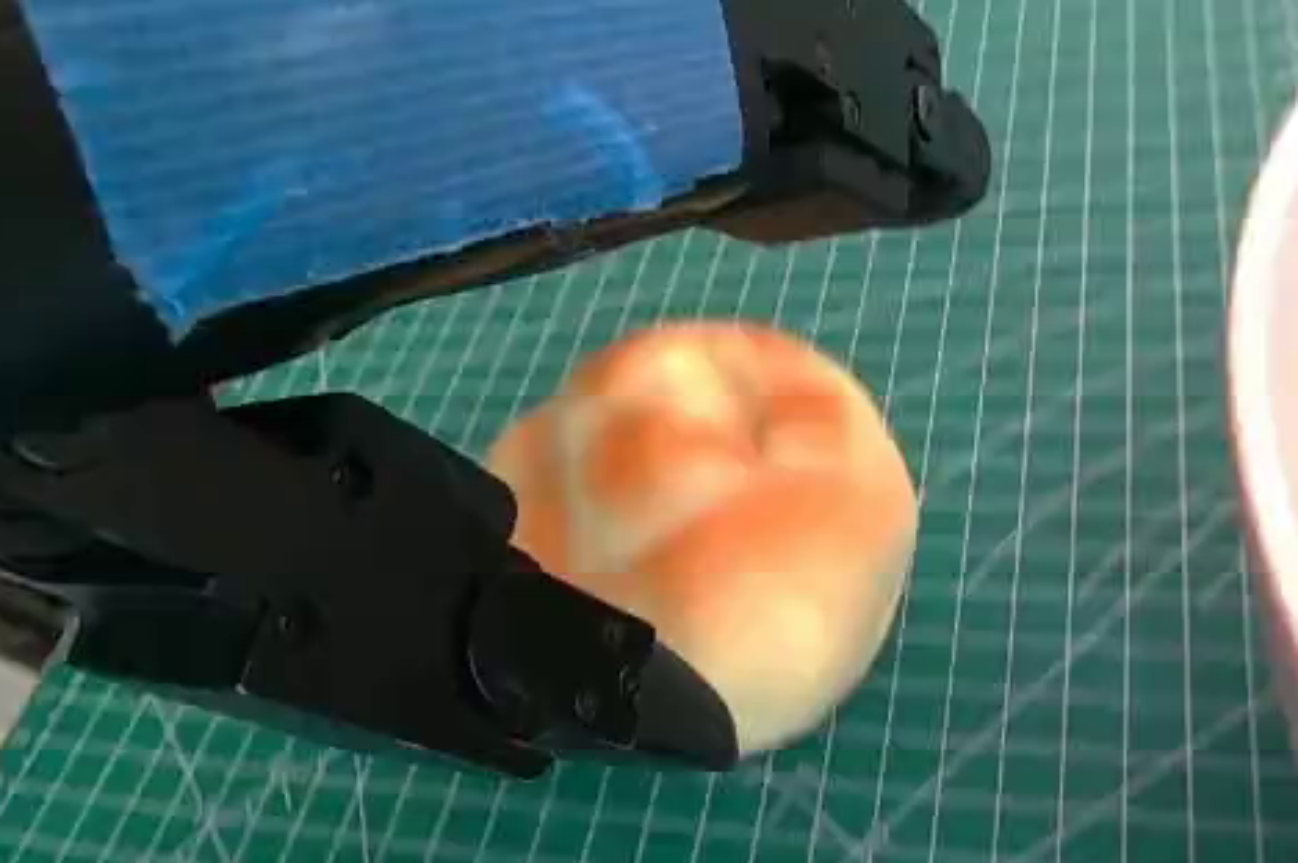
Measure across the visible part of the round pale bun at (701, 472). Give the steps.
Real span ~ 6.7 cm
Edges: (585, 364), (882, 642)
Apparent span = sqrt((882 - 585)**2 + (642 - 364)**2) = 407 px
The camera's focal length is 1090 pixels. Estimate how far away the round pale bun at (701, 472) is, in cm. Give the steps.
Distance = focal length * real span / apparent span = 1090 * 6.7 / 407 = 17.9 cm
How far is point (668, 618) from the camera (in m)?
0.160
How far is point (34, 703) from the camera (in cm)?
23.1
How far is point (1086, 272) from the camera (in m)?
0.238
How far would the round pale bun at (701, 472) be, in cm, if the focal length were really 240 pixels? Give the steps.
Distance = focal length * real span / apparent span = 240 * 6.7 / 407 = 4.0 cm
